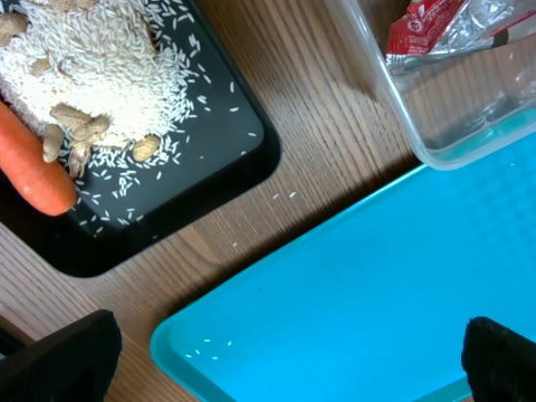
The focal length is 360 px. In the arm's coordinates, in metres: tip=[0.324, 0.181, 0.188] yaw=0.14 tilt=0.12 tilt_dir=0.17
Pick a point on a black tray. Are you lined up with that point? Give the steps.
Black tray: at (203, 182)
Where the gripper would land: (259, 133)
Offset right in the picture ≈ -0.044 m
Offset up in the picture ≈ -0.038 m
Picture right, in the arm's axes = (cos(yaw), sin(yaw)) = (cos(0.14), sin(0.14)) = (0.990, 0.140)
Picture up, in the arm's axes = (-sin(yaw), cos(yaw)) = (-0.140, 0.990)
Move = offset right · picture right + offset up · picture up = -0.044 · (0.990, 0.140) + (-0.038) · (-0.140, 0.990) = (-0.038, -0.044) m
Target = tip + move = (0.324, 0.181) + (-0.038, -0.044) = (0.286, 0.137) m
Length of the move = √((-0.038)² + (-0.044)²) = 0.058 m
Lined up (within 0.02 m)? 0.058 ≥ 0.02, so no
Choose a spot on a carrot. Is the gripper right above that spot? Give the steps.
Carrot: at (41, 182)
Where the gripper would land: (259, 133)
Offset right in the picture ≈ -0.147 m
Offset up in the picture ≈ -0.023 m
Picture right, in the arm's axes = (cos(yaw), sin(yaw)) = (cos(0.14), sin(0.14)) = (0.990, 0.140)
Picture up, in the arm's axes = (-sin(yaw), cos(yaw)) = (-0.140, 0.990)
Move = offset right · picture right + offset up · picture up = -0.147 · (0.990, 0.140) + (-0.023) · (-0.140, 0.990) = (-0.142, -0.043) m
Target = tip + move = (0.324, 0.181) + (-0.142, -0.043) = (0.182, 0.138) m
Length of the move = √((-0.142)² + (-0.043)²) = 0.148 m
Lined up (within 0.02 m)? 0.148 ≥ 0.02, so no
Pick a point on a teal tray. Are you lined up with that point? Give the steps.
Teal tray: at (332, 325)
Where the gripper would land: (259, 133)
Offset right in the picture ≈ 0.067 m
Offset up in the picture ≈ -0.199 m
Picture right, in the arm's axes = (cos(yaw), sin(yaw)) = (cos(0.14), sin(0.14)) = (0.990, 0.140)
Picture up, in the arm's axes = (-sin(yaw), cos(yaw)) = (-0.140, 0.990)
Move = offset right · picture right + offset up · picture up = 0.067 · (0.990, 0.140) + (-0.199) · (-0.140, 0.990) = (0.094, -0.188) m
Target = tip + move = (0.324, 0.181) + (0.094, -0.188) = (0.418, -0.007) m
Length of the move = √(0.094² + (-0.188)²) = 0.210 m
Lined up (within 0.02 m)? 0.210 ≥ 0.02, so no
